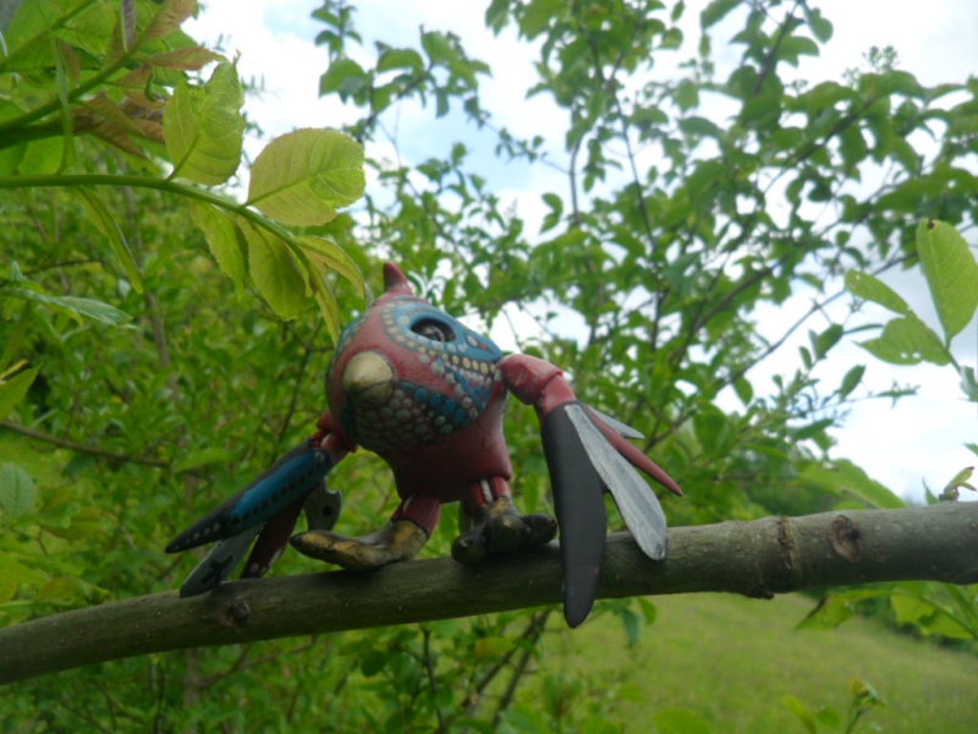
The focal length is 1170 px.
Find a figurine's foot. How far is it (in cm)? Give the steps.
Position in the image: (363, 546)
Edge pixels: (296, 549), (427, 540)
Size in pixels = sqrt((427 - 296)^2 + (549 - 540)^2) = 131 px
Actual size ≈ 3.9 cm
Distance from the camera = focal length * actual size / size in pixels = 1170 * 3.9 / 131 = 34.8 cm
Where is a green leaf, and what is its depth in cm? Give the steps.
Position in the image: (205, 127)
Edge pixels: (196, 182), (219, 64)
Size in pixels = sqrt((219 - 196)^2 + (182 - 64)^2) = 120 px
Actual size ≈ 3.0 cm
Distance from the camera = focal length * actual size / size in pixels = 1170 * 3.0 / 120 = 29.2 cm
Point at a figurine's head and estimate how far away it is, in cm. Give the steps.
Position in the image: (407, 371)
Edge pixels: (329, 395), (495, 346)
Size in pixels = sqrt((495 - 329)^2 + (395 - 346)^2) = 173 px
Actual size ≈ 5.2 cm
Distance from the camera = focal length * actual size / size in pixels = 1170 * 5.2 / 173 = 35.2 cm
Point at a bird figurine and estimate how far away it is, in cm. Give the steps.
Position in the image: (438, 458)
Edge pixels: (170, 542), (665, 472)
Size in pixels = sqrt((665 - 170)^2 + (542 - 472)^2) = 500 px
Actual size ≈ 15.2 cm
Distance from the camera = focal length * actual size / size in pixels = 1170 * 15.2 / 500 = 35.6 cm
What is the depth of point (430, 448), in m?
0.367
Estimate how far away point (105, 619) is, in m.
0.360
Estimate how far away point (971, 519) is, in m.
0.306
